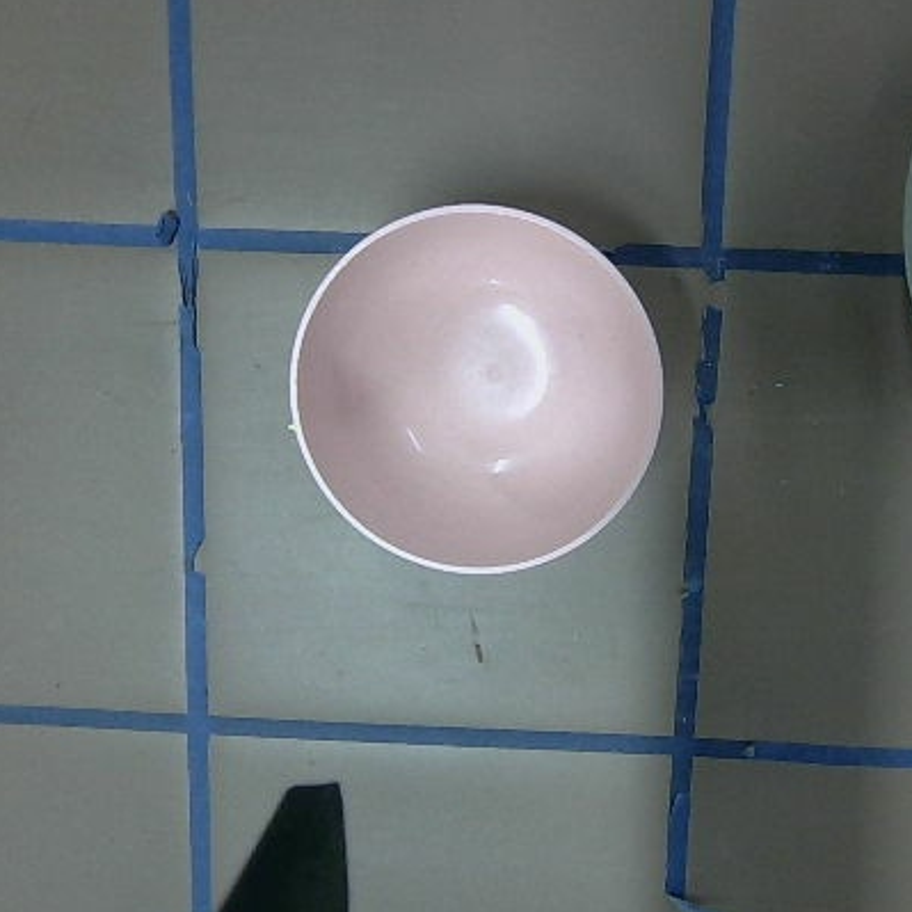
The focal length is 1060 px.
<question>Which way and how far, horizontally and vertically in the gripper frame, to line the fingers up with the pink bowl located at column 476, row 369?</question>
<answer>left 5.9 centimetres / up 5.0 centimetres</answer>
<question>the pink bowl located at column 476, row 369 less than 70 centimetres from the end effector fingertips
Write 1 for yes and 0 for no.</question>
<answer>1</answer>
